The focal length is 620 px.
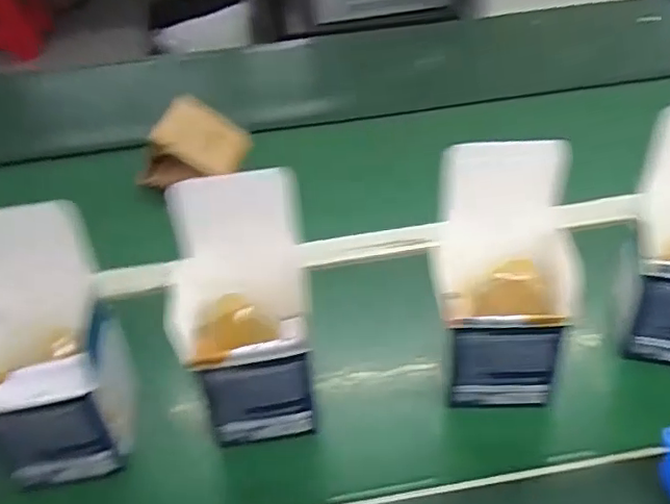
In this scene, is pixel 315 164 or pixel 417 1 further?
pixel 417 1

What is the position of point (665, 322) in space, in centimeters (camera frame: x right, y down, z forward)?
(25.3, 5.4, 47.3)

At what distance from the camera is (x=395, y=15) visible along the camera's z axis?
2333mm

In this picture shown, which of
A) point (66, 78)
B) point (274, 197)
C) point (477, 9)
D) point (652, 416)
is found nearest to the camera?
point (274, 197)

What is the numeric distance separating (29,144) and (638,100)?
52.05 inches

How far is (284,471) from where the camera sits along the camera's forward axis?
46.5 cm

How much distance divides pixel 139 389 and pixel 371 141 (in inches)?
22.44

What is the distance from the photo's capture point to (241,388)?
0.424m

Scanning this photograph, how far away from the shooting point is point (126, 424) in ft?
1.496

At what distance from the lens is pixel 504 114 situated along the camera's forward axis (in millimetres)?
930

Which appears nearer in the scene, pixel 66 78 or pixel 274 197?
pixel 274 197

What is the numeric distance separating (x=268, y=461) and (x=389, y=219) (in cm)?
55.4

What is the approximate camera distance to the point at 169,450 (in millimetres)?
458

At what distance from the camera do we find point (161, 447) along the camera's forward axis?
18.05 inches

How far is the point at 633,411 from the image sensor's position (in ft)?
1.643

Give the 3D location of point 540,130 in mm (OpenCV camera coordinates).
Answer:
(307, -181, 924)

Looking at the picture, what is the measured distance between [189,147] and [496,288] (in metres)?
0.412

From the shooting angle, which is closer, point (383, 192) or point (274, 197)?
point (274, 197)

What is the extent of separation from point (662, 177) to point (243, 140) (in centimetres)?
49.0

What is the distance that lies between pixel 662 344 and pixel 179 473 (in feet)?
1.285

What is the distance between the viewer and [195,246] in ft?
1.454

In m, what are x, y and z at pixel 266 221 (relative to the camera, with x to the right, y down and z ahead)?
(-0.049, -0.022, 0.448)

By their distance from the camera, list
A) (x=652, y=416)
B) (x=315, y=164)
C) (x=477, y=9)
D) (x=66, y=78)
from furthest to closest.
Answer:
1. (x=477, y=9)
2. (x=66, y=78)
3. (x=315, y=164)
4. (x=652, y=416)
